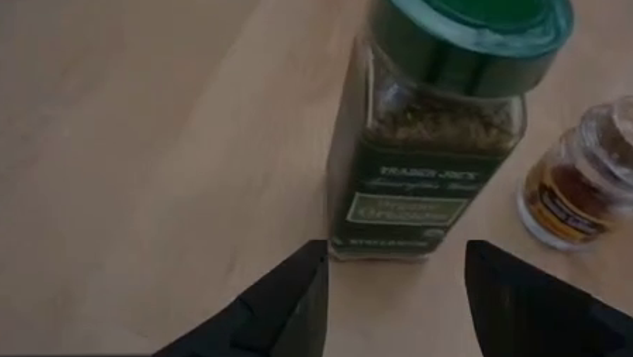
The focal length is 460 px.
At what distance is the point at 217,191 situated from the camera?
0.18 metres

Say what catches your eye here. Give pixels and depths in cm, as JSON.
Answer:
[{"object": "green-lidded jar", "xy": [451, 109], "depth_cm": 9.7}]

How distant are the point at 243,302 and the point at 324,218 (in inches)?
4.09

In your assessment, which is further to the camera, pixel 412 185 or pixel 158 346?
pixel 158 346

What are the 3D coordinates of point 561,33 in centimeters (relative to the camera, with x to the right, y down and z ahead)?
(4.8, -2.8, 8.5)

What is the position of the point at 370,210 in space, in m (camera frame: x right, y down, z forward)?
(0.015, 0.009, 0.130)

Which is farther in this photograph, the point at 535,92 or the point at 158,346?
the point at 535,92

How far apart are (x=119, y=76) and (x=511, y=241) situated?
180 mm

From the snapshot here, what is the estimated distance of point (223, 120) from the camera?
0.20m

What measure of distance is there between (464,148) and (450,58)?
28mm

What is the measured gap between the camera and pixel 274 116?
7.94 inches

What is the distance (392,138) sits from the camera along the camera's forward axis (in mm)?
102

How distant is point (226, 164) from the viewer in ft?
0.61

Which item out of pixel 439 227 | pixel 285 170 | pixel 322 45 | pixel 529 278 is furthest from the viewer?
pixel 322 45

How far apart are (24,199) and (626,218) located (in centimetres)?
21.7

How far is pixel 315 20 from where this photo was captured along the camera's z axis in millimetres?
241

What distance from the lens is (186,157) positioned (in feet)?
0.61

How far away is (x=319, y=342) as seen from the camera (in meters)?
0.09
